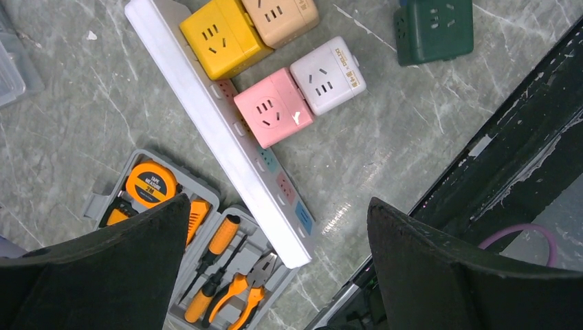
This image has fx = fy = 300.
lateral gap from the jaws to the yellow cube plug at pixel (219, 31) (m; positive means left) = +0.061
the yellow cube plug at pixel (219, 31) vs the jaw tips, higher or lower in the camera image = higher
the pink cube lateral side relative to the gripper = left
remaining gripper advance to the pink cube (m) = 0.145
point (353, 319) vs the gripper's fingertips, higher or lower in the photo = lower
